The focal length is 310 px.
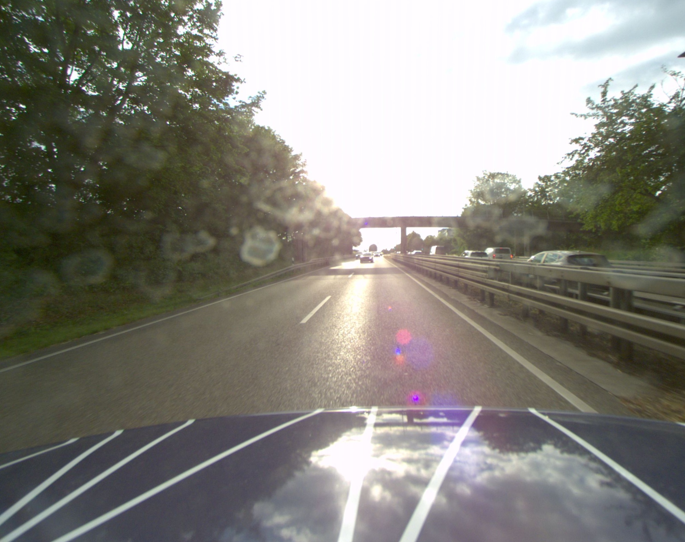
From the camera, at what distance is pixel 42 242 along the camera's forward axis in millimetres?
11010

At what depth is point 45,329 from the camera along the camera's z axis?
9.06 m

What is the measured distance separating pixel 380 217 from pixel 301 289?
1029 inches

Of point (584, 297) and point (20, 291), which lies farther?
point (20, 291)

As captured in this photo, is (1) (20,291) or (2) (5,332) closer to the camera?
(2) (5,332)

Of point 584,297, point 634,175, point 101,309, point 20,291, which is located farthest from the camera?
point 634,175

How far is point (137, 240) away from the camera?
48.1 feet

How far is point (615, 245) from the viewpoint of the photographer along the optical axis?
2909cm

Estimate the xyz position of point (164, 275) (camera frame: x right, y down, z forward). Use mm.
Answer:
(-7875, 157, 14829)

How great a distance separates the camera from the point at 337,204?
61827 millimetres

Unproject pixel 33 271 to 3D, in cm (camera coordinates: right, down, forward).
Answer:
(-937, -3, 1054)

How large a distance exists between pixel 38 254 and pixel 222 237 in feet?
36.6

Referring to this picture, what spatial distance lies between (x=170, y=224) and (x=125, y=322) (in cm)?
930

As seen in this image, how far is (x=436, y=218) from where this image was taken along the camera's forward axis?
1441 inches

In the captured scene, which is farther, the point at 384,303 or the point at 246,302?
the point at 246,302

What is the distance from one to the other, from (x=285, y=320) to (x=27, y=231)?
8.80 meters

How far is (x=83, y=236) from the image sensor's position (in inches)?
500

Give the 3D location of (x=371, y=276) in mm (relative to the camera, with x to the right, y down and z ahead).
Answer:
(1985, 306, 19500)

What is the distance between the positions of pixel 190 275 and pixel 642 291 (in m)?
18.0

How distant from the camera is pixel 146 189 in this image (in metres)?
13.8

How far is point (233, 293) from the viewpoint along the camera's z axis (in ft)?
44.2

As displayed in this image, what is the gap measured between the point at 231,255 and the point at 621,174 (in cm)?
2437

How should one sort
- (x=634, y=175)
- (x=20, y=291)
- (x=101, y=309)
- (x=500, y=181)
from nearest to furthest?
(x=20, y=291), (x=101, y=309), (x=634, y=175), (x=500, y=181)
